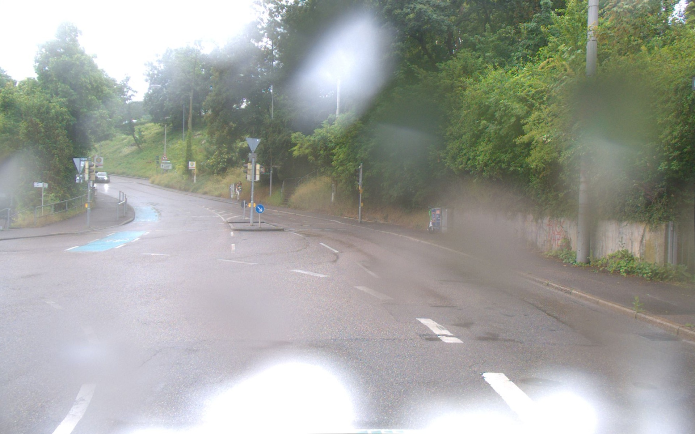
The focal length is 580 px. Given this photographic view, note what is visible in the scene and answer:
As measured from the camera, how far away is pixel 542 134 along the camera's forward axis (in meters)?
16.2

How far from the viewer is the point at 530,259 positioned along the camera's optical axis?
16161 millimetres

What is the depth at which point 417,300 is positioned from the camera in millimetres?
10001

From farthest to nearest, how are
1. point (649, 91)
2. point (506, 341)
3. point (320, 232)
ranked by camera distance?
point (320, 232) > point (649, 91) > point (506, 341)

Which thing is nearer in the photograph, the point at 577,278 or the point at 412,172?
the point at 577,278

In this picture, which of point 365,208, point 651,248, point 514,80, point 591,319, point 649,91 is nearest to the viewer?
point 591,319

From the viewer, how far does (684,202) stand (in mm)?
12657

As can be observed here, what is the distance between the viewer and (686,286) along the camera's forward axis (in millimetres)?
11227

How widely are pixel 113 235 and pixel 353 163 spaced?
1434 cm

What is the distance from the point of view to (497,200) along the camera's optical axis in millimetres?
22032

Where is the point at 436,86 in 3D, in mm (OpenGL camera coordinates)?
(3795, 5497, -26512)

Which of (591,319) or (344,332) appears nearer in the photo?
(344,332)

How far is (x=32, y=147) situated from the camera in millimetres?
32103

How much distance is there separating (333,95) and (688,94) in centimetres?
4269

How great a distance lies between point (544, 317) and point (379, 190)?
86.1 feet

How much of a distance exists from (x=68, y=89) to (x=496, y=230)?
1062 inches

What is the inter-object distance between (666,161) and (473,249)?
7481mm

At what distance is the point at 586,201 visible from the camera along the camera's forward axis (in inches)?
600

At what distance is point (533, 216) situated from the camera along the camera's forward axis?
19175mm

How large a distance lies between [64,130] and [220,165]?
34.6m

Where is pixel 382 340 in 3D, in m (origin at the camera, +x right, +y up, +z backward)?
(0.35, -1.44, -6.96)

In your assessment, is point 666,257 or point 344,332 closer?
point 344,332

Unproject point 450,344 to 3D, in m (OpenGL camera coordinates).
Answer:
(1.12, -1.45, -6.77)
